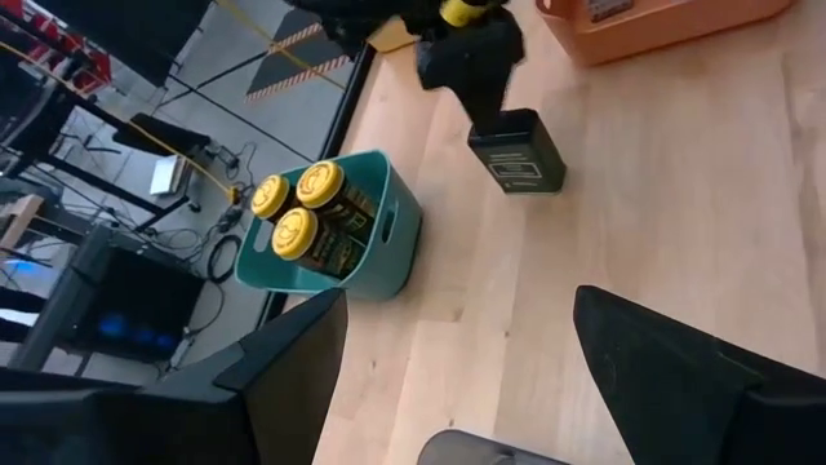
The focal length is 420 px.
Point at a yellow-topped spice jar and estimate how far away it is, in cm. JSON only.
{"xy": [274, 200], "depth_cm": 43.4}
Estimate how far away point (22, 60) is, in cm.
220.9
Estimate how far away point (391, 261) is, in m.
0.398
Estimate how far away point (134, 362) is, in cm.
239.8
